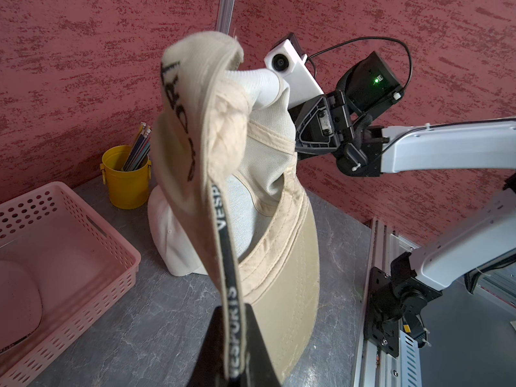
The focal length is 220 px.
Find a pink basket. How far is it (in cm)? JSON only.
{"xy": [44, 230], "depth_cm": 45.1}
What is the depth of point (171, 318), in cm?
40.8
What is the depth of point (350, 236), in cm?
67.8
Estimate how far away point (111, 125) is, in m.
0.568
